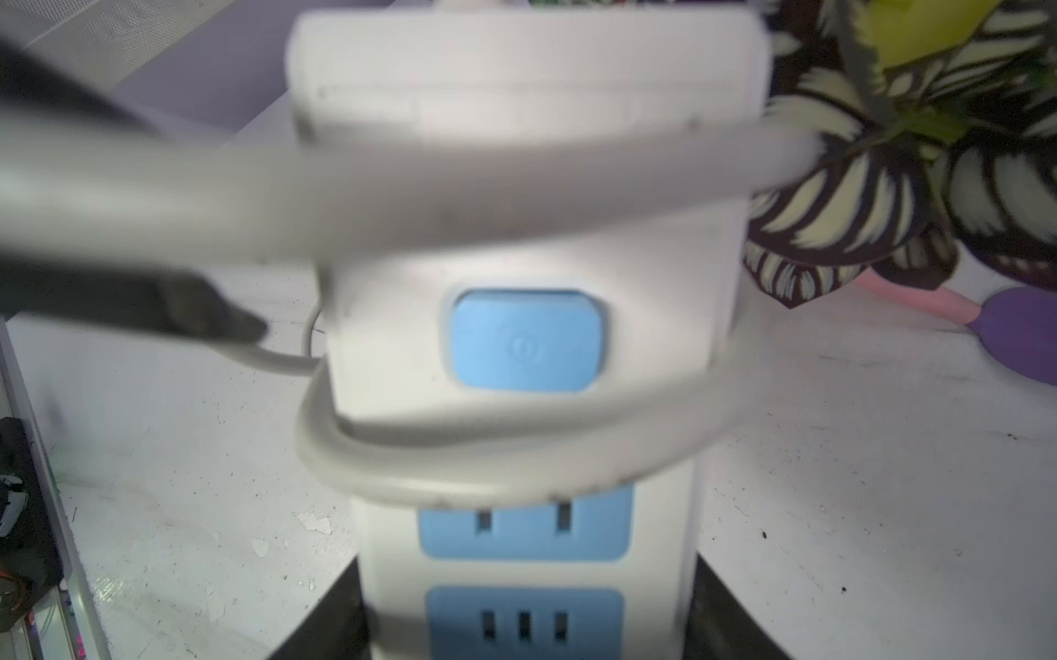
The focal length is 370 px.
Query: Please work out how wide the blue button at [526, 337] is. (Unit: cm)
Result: 1.4
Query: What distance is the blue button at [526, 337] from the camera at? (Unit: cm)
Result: 5.2
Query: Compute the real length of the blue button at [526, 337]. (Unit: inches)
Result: 0.8
